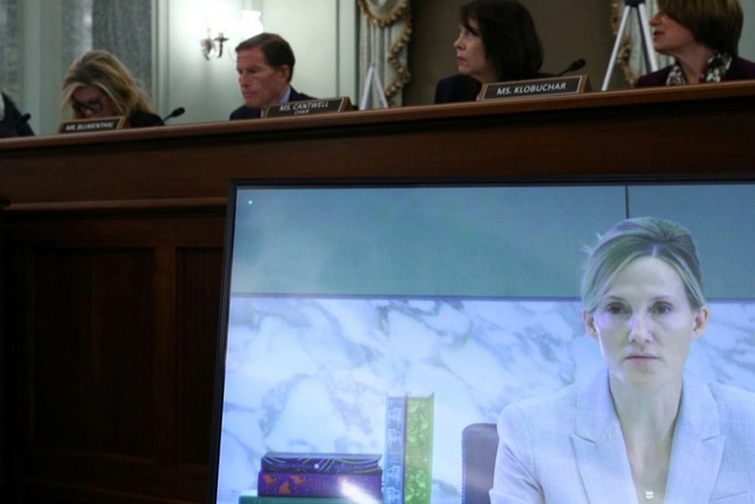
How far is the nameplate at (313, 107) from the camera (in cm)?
254.5
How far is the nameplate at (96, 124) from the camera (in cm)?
285.9
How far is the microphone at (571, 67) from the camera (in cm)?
285.9
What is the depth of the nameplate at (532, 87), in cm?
212.3
